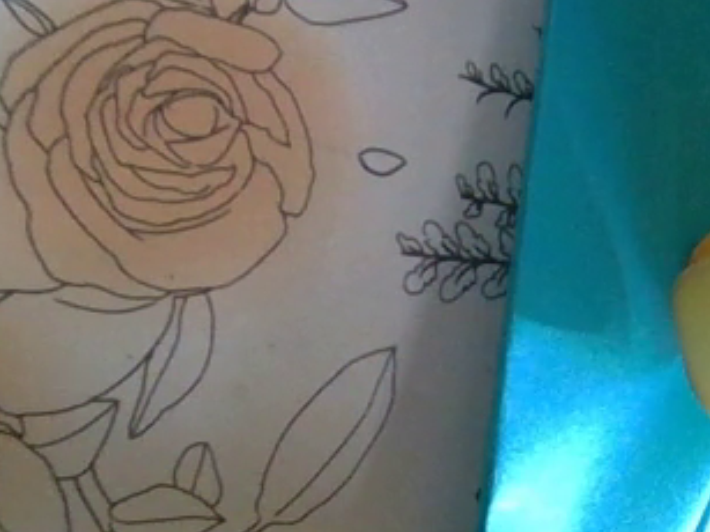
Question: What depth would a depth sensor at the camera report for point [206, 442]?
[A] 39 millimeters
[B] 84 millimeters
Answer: B

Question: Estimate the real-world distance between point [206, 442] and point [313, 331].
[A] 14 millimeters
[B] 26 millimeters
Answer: A

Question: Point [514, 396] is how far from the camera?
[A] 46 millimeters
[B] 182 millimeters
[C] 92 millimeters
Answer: C

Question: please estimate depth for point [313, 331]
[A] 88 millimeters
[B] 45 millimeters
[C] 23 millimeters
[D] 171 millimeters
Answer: A

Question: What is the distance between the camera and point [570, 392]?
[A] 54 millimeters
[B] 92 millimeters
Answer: B

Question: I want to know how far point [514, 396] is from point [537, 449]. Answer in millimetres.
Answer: 6 millimeters

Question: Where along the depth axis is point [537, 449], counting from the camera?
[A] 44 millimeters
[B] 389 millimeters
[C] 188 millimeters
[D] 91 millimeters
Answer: D

